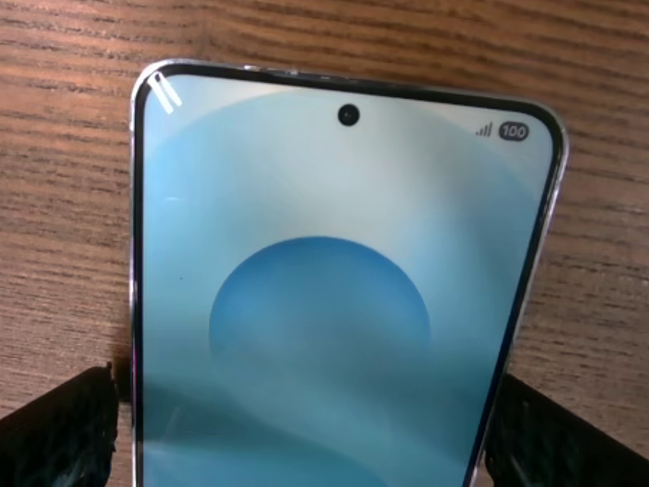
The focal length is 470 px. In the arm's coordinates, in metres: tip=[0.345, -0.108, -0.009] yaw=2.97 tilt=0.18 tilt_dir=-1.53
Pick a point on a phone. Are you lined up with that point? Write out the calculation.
Phone: pixel (343, 198)
Where the gripper would land: (299, 395)
Offset right in the image ~ 0.007 m
Offset up in the image ~ 0.043 m
Image right, in the arm's axes = (cos(yaw), sin(yaw)) = (cos(2.97), sin(2.97)) = (-0.985, 0.171)
Image up, in the arm's axes = (-sin(yaw), cos(yaw)) = (-0.171, -0.985)
Move = offset right * image right + offset up * image up = 0.007 * (-0.985, 0.171) + 0.043 * (-0.171, -0.985) = (-0.014, -0.041) m
New position = tip + move = (0.345, -0.108) + (-0.014, -0.041) = (0.331, -0.149) m
Distance to move = sqrt((-0.014)**2 + (-0.041)**2) = 0.043 m
Lined up (within 0.02 m)? 0.043 >= 0.02, so no
